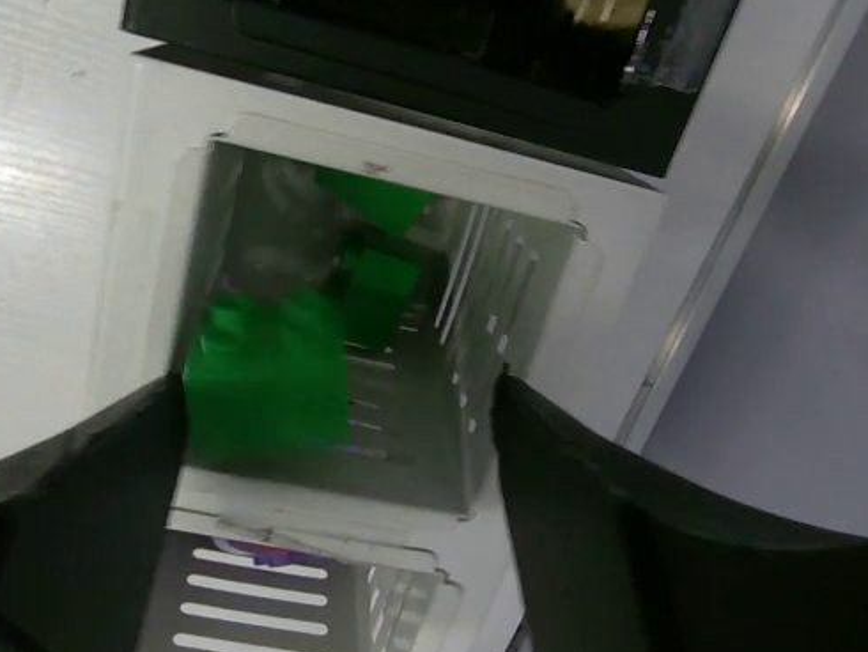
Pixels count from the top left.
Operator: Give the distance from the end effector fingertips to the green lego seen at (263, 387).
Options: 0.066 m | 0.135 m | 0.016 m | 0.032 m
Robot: 0.016 m
